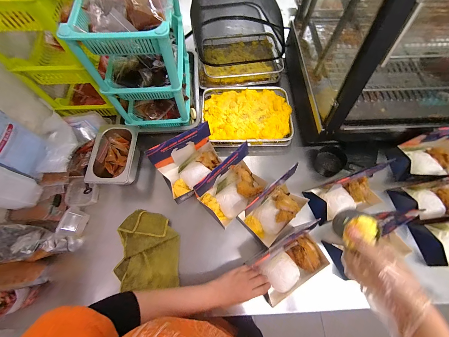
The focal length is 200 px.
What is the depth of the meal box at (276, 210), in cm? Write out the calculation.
Edges: (298, 162), (239, 221)
Real span: about 21.5 cm
Span in the image = sqrt((298 - 239)^2 + (221 - 162)^2) = 83 px
Depth = focal length * real span / span in the image = 200 * 21.5 / 83 = 51.8 cm
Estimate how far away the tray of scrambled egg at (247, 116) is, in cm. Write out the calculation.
Edges: (202, 117), (292, 117)
Real span: about 31.0 cm
Span in the image = 292 - 202 = 90 px
Depth = focal length * real span / span in the image = 200 * 31.0 / 90 = 68.9 cm
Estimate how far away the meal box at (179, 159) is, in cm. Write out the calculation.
Edges: (147, 158), (209, 127)
Real span: about 19.2 cm
Span in the image = sqrt((209 - 147)^2 + (158 - 127)^2) = 69 px
Depth = focal length * real span / span in the image = 200 * 19.2 / 69 = 55.7 cm
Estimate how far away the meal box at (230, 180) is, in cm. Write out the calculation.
Edges: (195, 194), (248, 146)
Real span: about 19.2 cm
Span in the image = sqrt((248 - 195)^2 + (194 - 146)^2) = 72 px
Depth = focal length * real span / span in the image = 200 * 19.2 / 72 = 53.3 cm
